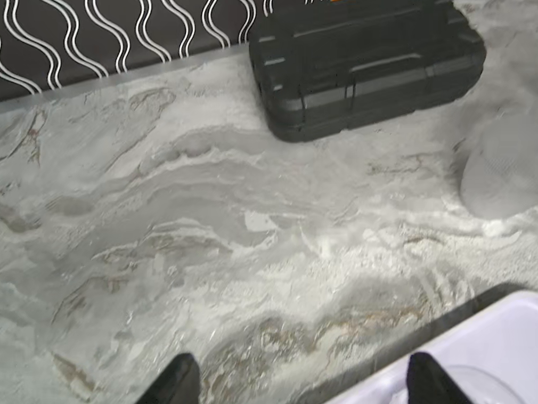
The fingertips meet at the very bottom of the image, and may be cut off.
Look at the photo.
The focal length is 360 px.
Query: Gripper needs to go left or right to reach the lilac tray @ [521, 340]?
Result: right
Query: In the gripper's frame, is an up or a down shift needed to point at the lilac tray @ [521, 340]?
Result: down
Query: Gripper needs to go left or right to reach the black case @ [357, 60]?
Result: right
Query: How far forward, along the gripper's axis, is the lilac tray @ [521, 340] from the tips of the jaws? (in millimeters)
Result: 144
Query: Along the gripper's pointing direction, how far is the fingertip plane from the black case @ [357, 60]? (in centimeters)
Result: 31.3
